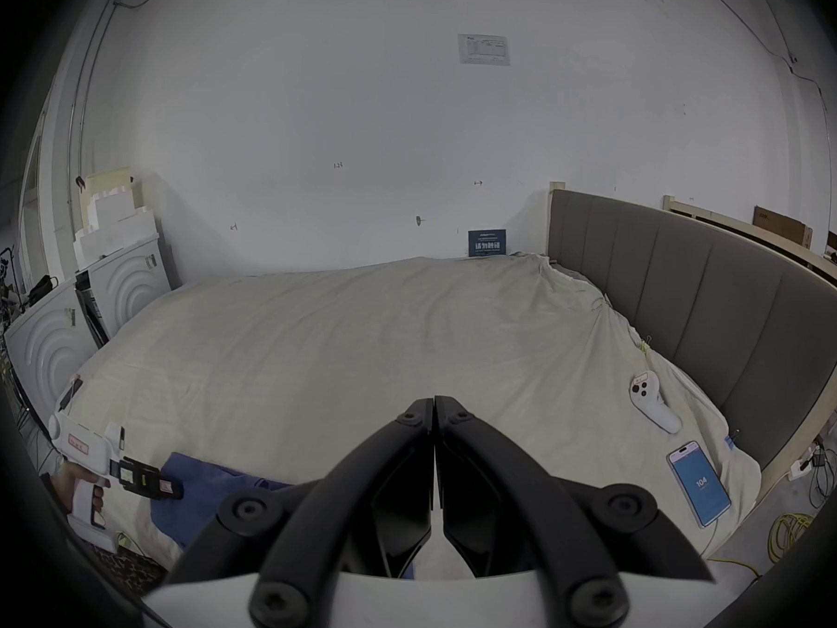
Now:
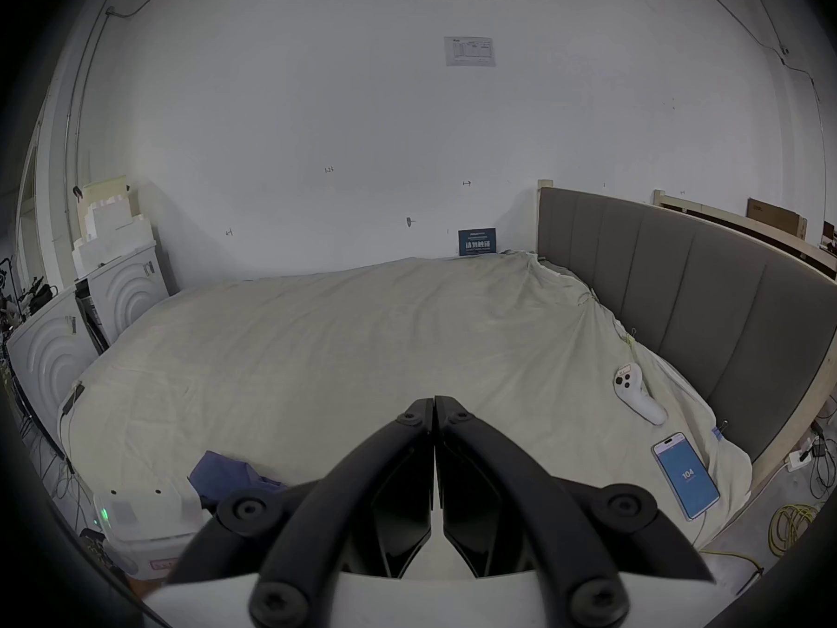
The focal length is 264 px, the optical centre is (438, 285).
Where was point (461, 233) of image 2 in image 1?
[471, 234]
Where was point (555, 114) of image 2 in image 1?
[568, 116]
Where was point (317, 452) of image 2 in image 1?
[326, 459]
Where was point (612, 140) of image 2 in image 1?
[624, 144]
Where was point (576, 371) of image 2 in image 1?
[592, 378]
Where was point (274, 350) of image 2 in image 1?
[280, 350]
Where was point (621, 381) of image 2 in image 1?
[638, 389]
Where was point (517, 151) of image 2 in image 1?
[529, 152]
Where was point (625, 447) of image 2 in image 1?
[641, 455]
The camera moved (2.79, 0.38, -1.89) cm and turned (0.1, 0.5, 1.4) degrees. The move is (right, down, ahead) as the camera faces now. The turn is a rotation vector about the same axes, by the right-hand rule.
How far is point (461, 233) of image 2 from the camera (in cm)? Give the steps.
Match in image 1: (471, 234)
Lens distortion: small
Without the rotation = (471, 234) rotated by (-0.1, -0.5, -1.4) degrees = (467, 234)
Shift in x = 467 - 461 = 6 px, too small to triangulate
Depth by eye: about 121.1 cm
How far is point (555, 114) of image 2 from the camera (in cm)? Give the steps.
Match in image 1: (568, 116)
Lens distortion: too large to triangulate
Depth by eye: about 100.3 cm
